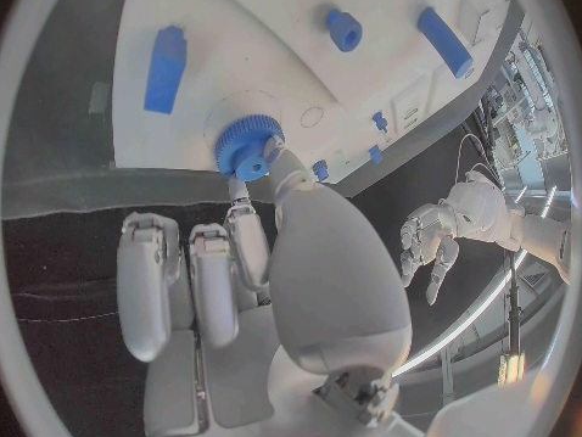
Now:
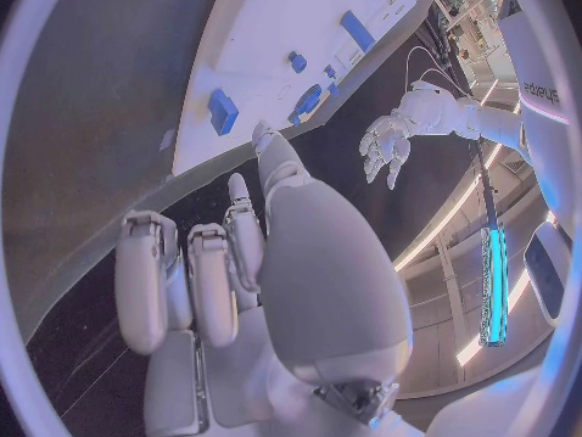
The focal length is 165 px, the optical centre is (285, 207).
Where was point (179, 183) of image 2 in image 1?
[134, 181]
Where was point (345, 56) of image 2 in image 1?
[401, 109]
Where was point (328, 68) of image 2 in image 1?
[377, 116]
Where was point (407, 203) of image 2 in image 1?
[421, 309]
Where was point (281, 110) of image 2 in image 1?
[306, 150]
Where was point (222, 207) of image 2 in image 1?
hidden
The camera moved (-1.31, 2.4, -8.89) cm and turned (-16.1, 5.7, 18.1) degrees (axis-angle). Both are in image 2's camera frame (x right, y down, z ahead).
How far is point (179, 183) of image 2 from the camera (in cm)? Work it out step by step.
Same point in image 1: (134, 181)
Lens distortion: too large to triangulate
Depth: about 18.6 cm
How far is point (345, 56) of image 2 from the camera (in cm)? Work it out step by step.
Same point in image 1: (401, 109)
Lens distortion: too large to triangulate
Depth: about 23.2 cm
